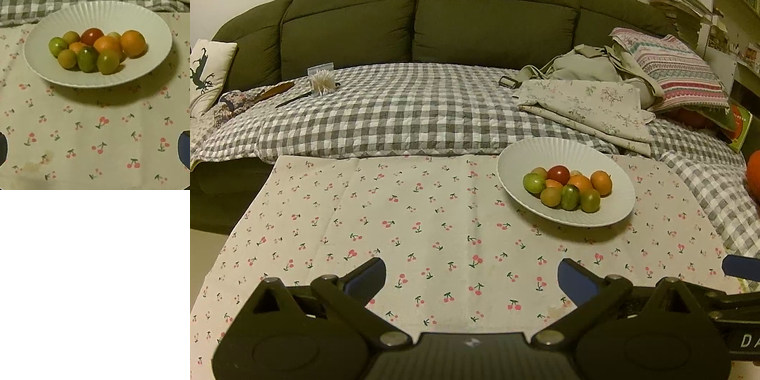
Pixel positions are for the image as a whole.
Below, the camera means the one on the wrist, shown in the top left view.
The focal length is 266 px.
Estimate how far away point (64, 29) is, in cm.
43.2
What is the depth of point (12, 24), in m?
0.492
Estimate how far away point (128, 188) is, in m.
0.242
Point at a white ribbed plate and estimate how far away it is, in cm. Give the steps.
Position in the image: (149, 23)
Endpoints: (23, 48), (172, 41)
Size in the image = sqrt((172 - 23)**2 + (48 - 41)**2) = 149 px
Physical size ~ 21.3 cm
Distance = focal length * physical size / size in the image = 266 * 21.3 / 149 = 38.0 cm
